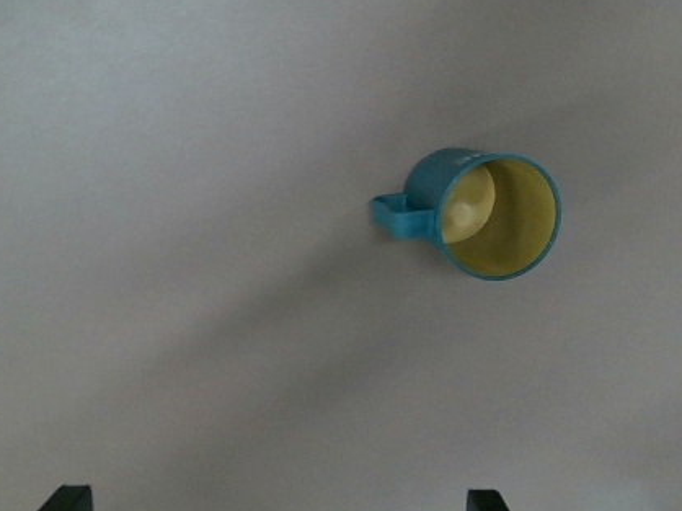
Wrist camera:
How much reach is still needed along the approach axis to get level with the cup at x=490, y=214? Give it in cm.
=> 31.5
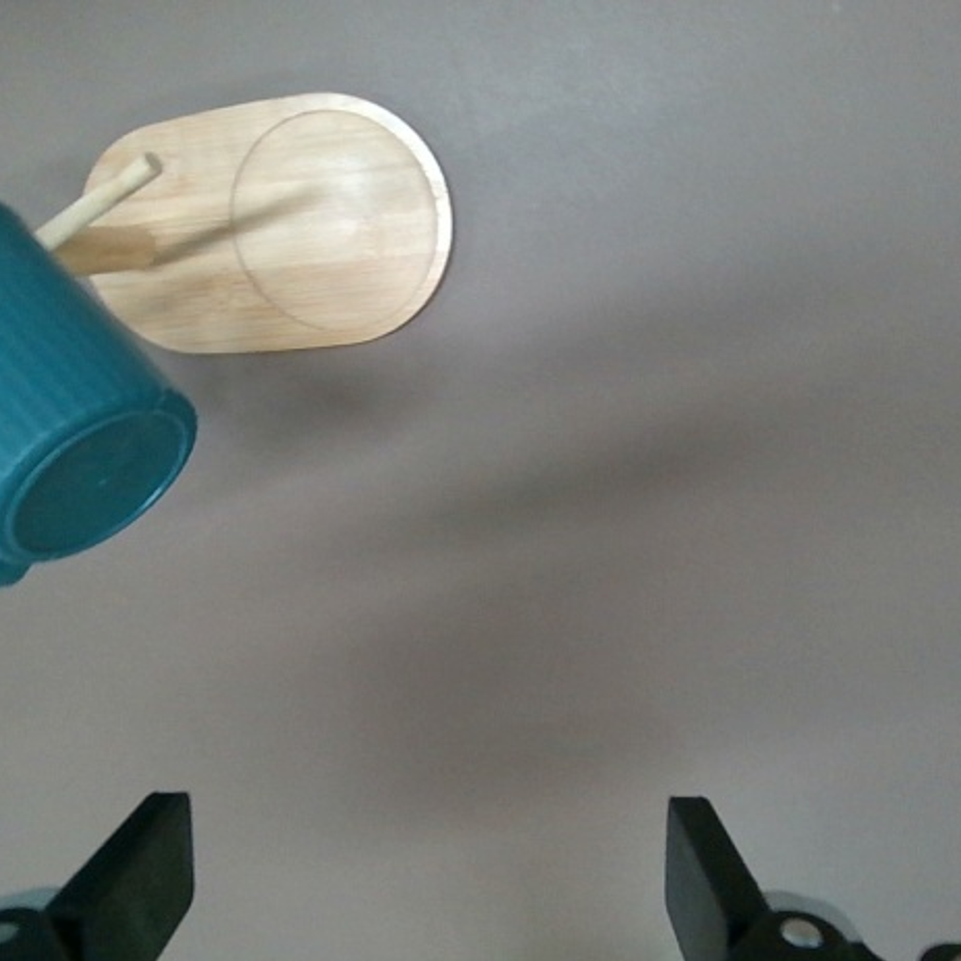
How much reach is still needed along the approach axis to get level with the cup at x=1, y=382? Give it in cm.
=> 8.2
